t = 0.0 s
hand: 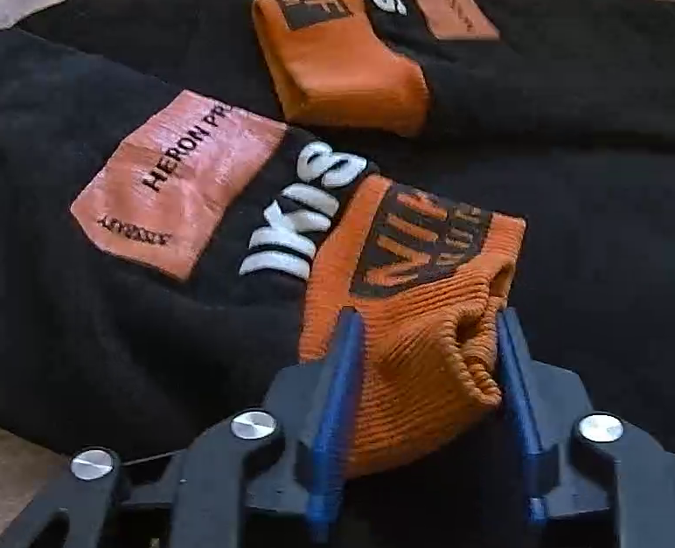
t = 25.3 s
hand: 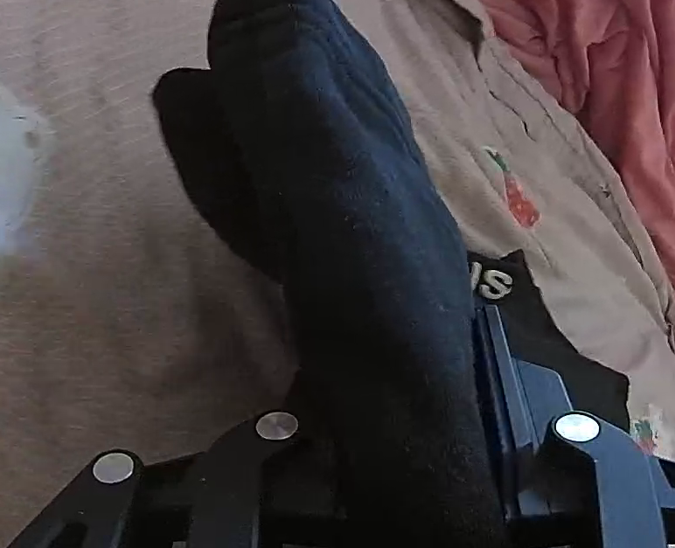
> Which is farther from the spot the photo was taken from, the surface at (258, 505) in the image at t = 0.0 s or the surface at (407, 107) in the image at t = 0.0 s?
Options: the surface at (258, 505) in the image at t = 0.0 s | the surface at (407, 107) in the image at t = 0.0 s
the surface at (407, 107) in the image at t = 0.0 s
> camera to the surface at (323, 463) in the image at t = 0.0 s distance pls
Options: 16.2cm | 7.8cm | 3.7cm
7.8cm
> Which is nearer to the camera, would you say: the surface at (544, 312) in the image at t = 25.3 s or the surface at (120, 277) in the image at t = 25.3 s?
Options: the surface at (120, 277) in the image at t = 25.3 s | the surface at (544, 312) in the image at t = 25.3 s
the surface at (120, 277) in the image at t = 25.3 s
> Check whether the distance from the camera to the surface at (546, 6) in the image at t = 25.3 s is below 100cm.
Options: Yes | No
Yes
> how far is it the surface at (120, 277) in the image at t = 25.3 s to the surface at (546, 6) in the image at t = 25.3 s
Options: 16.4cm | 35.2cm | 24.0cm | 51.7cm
51.7cm
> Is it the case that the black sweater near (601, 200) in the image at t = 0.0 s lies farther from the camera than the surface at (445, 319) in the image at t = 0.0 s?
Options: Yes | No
Yes
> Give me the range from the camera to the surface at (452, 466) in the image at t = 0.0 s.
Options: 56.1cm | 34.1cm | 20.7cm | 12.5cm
12.5cm
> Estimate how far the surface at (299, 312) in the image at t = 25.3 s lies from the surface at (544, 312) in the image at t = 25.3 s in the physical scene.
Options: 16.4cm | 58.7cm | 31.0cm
31.0cm
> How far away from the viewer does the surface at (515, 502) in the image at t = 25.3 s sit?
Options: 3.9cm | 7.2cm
7.2cm
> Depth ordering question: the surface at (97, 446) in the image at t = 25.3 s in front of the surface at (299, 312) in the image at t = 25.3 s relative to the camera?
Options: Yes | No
No
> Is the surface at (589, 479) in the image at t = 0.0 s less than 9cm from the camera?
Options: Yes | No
Yes
